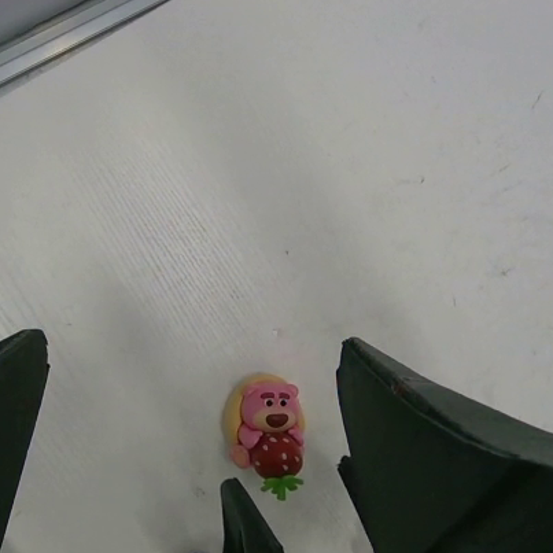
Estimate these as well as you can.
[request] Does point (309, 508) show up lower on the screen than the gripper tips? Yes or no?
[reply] Yes.
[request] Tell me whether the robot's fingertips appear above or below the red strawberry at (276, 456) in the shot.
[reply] The robot's fingertips appear above the red strawberry at (276, 456) in the shot.
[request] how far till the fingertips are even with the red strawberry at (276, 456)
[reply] It's 1.7 in.
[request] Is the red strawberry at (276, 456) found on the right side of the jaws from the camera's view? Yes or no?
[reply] yes
